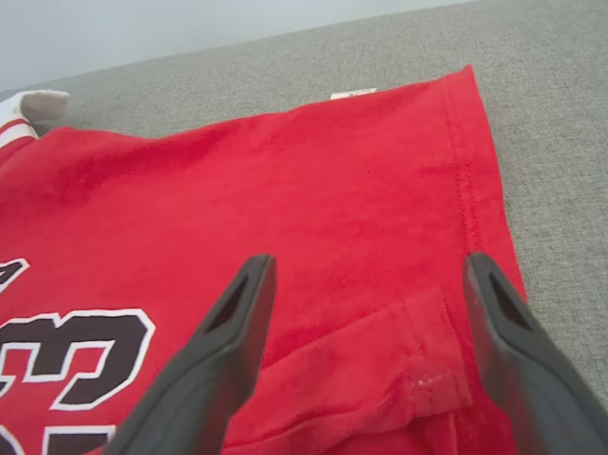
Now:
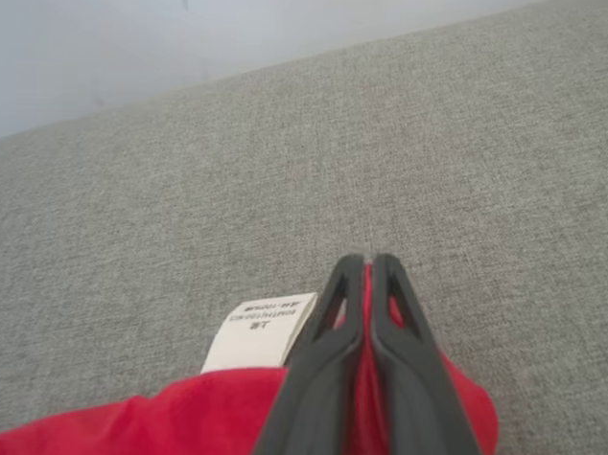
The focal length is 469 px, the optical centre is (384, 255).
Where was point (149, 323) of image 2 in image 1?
[273, 107]
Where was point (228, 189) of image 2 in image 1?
[315, 63]
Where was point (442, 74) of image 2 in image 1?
[444, 18]
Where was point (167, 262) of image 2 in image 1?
[282, 88]
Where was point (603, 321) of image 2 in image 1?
[496, 101]
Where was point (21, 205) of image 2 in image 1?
[197, 72]
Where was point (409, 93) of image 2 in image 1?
[423, 25]
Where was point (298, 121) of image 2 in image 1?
[357, 38]
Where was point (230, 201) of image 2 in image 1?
[316, 67]
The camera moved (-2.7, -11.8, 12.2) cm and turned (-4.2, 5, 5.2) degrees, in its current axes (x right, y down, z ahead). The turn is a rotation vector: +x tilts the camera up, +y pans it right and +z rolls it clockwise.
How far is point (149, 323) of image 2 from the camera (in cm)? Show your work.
Same point in image 1: (273, 107)
Lens distortion: small
With the camera's turn undone = (273, 107) rotated by (4.2, -5, -5.2) degrees = (210, 77)
Disparity in y = 77 - 323 = -246 px
Pixels from centre = 77 - 255 = -178 px
Depth = (focal length * move down - pixels from centre * move ahead) / disparity = (469 * (-11.8) - (-178) * 12.2) / (-246) = (-5534.2 - (-2171.6)) / (-246) = -3362.6 / (-246) = 13.7 cm
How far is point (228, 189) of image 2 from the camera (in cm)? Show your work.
Same point in image 1: (315, 63)
Lens distortion: small
With the camera's turn undone = (315, 63) rotated by (4.2, -5, -5.2) degrees = (250, 27)
Disparity in y = 27 - 189 = -162 px
Pixels from centre = 27 - 255 = -228 px
Depth = (focal length * move down - pixels from centre * move ahead) / disparity = (469 * (-11.8) - (-228) * 12.2) / (-162) = (-5534.2 - (-2781.6)) / (-162) = -2752.6 / (-162) = 17.0 cm
